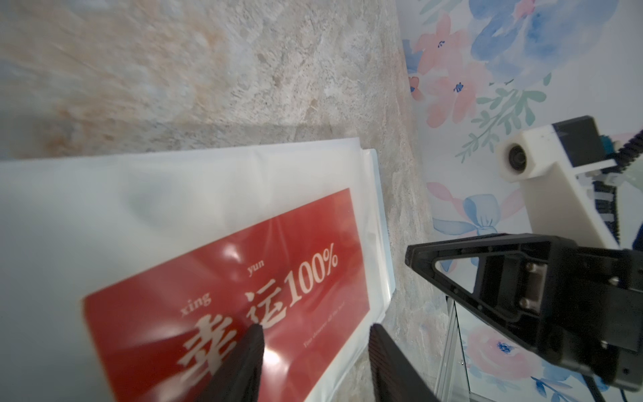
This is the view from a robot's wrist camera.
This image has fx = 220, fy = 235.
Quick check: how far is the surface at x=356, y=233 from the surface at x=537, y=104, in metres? 0.339 m
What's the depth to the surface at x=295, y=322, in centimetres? 11.7 cm
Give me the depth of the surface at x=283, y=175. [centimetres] 11.4 cm
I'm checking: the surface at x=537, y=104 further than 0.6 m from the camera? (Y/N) N
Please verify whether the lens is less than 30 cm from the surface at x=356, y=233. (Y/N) Y
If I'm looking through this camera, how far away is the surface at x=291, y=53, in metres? 0.149 m
